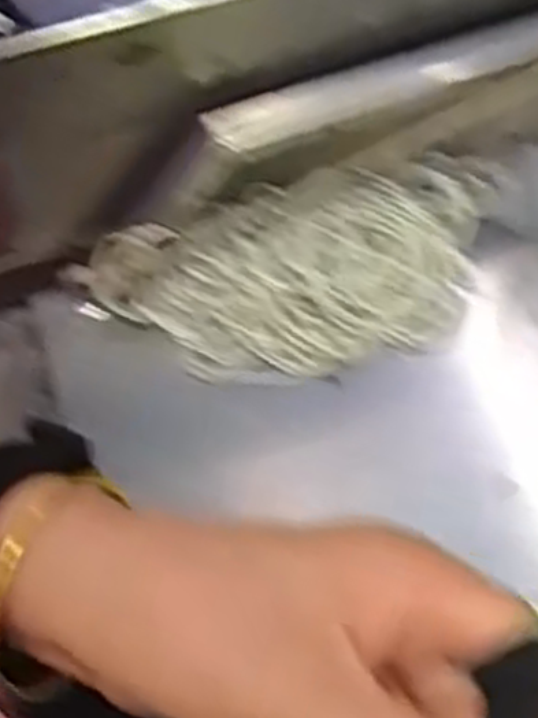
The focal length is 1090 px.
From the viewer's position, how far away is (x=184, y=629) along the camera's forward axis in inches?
10.05

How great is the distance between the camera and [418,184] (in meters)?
0.495

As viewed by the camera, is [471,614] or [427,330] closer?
[471,614]

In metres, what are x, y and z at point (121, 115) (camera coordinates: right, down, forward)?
(-0.057, -0.096, 0.450)

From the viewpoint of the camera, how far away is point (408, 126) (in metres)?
0.464

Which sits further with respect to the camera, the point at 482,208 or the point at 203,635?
the point at 482,208

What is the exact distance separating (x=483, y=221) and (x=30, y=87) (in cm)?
20.0

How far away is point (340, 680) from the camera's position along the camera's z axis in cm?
24.8

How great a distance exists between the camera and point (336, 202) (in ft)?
1.584

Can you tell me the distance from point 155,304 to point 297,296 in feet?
0.206

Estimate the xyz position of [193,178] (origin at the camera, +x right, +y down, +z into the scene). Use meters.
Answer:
(-0.030, -0.073, 0.461)

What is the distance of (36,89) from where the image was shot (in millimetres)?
436

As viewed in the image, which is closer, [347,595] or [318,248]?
[347,595]

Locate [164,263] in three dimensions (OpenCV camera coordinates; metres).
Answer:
(-0.043, -0.040, 0.478)

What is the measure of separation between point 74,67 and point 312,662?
0.271 m

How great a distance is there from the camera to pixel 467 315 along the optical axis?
0.464 meters

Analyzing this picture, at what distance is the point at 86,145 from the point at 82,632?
9.58 inches

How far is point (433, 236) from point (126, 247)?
5.20 inches

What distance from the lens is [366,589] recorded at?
0.850 feet

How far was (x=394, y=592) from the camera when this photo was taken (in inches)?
10.21

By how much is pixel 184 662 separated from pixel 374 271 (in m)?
0.252
